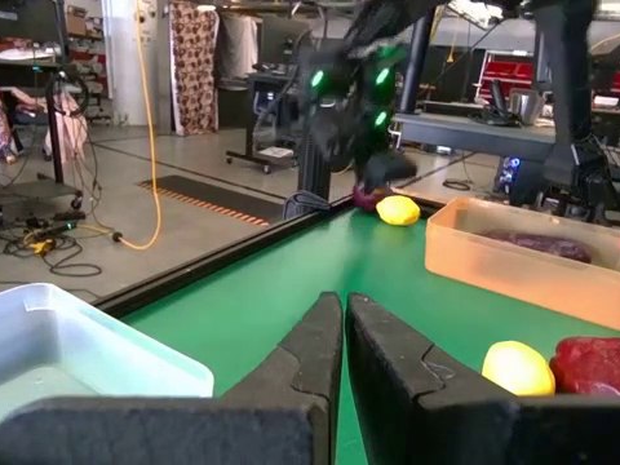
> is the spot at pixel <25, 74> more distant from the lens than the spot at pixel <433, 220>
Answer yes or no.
Yes
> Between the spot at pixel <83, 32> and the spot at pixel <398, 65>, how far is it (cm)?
581.2 centimeters
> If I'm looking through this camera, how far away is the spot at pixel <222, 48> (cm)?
568.3 centimeters
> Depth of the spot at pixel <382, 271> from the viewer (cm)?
54.5 centimeters
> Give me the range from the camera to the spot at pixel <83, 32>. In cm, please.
506.0 centimeters
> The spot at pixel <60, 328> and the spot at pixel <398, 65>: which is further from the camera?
The spot at pixel <398, 65>
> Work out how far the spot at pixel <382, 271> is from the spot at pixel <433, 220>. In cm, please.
10.0 centimeters
